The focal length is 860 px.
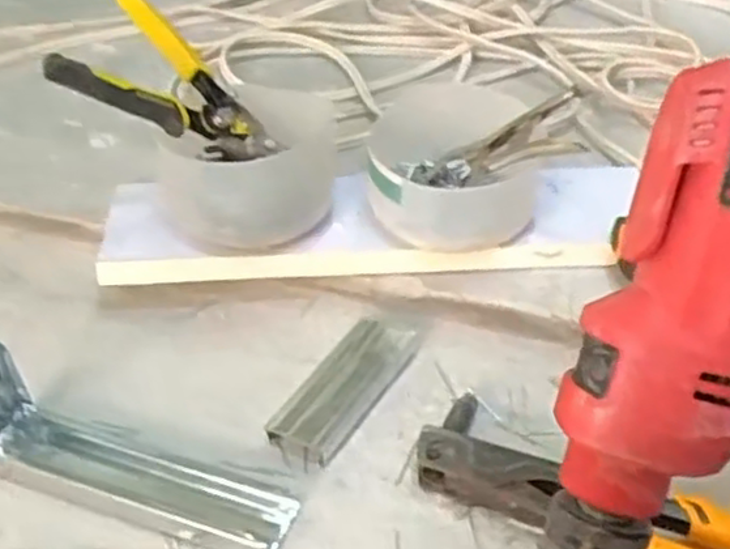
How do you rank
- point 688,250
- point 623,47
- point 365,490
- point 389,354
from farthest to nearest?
point 623,47 → point 389,354 → point 365,490 → point 688,250

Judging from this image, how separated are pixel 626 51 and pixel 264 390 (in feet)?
1.993

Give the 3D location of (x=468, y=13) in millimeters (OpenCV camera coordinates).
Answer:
(127, -319, 1055)

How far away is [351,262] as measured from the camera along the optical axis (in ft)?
2.341

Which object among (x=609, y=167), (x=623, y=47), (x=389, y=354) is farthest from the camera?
(x=623, y=47)

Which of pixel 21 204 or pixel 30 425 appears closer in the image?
pixel 30 425

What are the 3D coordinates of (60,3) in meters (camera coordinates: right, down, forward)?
(-0.397, -0.353, 1.126)

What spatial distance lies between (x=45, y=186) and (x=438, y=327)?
40.4 cm

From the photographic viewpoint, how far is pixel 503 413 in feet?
2.186

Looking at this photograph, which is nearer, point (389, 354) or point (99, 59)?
point (389, 354)

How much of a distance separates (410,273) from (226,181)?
176 millimetres

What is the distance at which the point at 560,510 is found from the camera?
0.343 m

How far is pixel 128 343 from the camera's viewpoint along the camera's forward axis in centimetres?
69.8

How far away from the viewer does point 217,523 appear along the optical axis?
0.579 meters

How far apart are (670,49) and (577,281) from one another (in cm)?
41.1

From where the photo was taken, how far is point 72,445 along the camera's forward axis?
2.021ft

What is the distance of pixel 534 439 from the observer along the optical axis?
63.8 centimetres

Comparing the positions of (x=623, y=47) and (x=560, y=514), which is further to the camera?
(x=623, y=47)

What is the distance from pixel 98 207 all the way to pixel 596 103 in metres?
0.533

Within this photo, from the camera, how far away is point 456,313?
70.2 centimetres

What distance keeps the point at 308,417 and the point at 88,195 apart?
0.330 m

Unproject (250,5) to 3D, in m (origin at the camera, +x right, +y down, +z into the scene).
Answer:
(-0.144, -0.335, 1.077)

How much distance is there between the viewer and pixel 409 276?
2.359 feet
